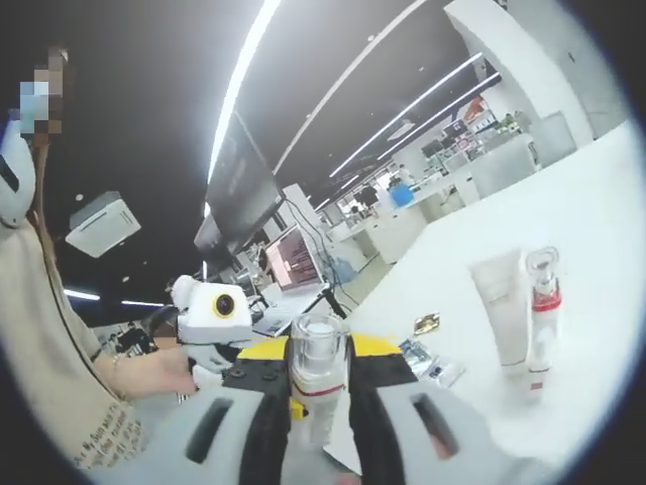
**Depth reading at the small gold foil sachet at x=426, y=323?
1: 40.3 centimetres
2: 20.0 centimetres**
1

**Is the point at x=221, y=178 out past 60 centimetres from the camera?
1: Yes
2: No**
1

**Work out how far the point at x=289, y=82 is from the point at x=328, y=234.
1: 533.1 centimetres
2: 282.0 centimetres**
2

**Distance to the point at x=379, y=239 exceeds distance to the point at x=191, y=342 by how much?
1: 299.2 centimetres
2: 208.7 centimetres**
1

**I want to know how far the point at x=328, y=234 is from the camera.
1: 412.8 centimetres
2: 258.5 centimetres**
1

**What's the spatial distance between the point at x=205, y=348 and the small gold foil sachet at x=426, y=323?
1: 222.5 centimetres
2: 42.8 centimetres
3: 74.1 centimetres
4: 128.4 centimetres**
2

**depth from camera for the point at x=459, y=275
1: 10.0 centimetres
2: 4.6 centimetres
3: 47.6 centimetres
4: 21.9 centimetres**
3

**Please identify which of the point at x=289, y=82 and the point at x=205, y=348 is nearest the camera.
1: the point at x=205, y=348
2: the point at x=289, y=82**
1

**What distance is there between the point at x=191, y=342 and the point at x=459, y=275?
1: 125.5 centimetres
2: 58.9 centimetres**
2

